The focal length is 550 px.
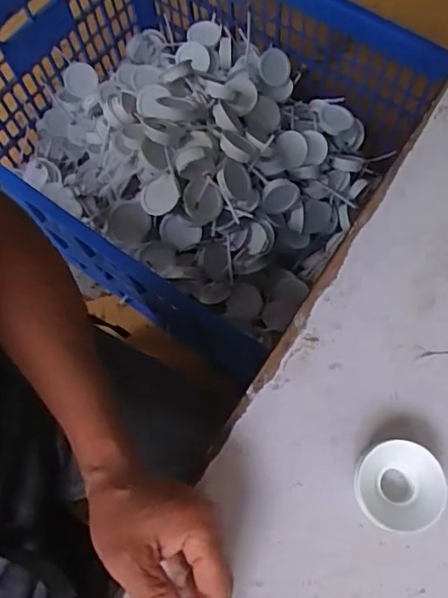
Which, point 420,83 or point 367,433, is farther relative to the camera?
point 420,83

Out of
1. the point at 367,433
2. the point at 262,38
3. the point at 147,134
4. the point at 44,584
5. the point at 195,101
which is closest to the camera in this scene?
the point at 367,433

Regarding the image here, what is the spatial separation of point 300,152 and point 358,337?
0.719m

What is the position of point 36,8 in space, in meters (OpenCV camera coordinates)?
(-0.384, -0.595, 1.139)

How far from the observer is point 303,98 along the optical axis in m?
1.255

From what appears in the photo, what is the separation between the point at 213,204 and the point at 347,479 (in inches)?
25.41

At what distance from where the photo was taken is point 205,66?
4.040 feet

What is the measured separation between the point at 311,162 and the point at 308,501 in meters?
0.805

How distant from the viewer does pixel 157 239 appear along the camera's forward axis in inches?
38.91

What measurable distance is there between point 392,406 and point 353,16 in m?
0.795

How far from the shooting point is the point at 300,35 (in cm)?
109.7

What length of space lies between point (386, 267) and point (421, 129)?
0.478 feet

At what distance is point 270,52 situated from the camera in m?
1.147

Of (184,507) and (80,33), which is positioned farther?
(80,33)

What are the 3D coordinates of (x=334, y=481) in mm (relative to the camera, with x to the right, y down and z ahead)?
(80, 130, 393)

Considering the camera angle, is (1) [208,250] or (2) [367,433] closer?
(2) [367,433]

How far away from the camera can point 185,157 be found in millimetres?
921

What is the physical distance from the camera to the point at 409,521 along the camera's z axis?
1.165 feet

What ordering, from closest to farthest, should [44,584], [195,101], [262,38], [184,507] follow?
[184,507] → [44,584] → [195,101] → [262,38]

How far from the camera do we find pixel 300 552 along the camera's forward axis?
381mm

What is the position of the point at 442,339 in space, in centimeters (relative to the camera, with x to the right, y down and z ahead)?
(17.0, 3.1, 42.1)

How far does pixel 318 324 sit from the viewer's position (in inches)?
16.88

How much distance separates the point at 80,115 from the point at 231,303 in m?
0.570
